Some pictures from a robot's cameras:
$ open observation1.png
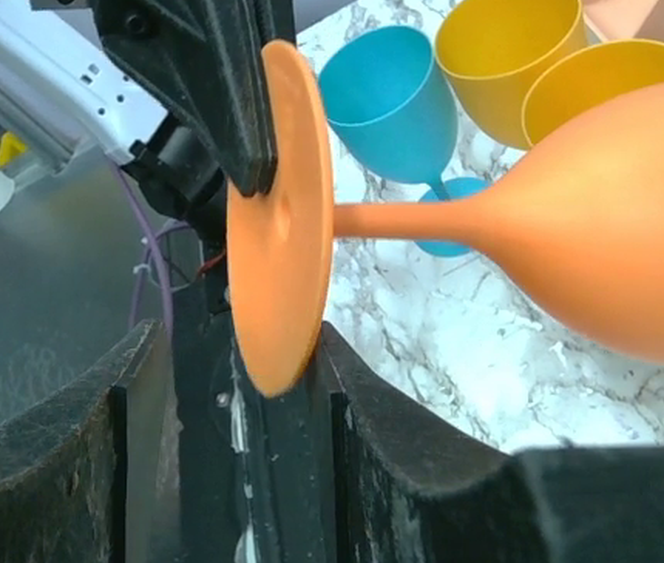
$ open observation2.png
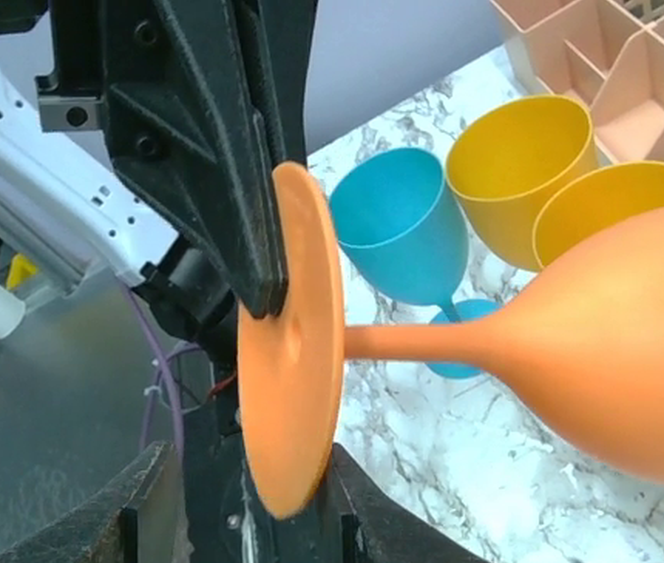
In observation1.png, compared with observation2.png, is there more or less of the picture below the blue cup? more
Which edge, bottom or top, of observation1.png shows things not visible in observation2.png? bottom
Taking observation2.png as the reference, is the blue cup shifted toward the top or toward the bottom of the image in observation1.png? toward the top
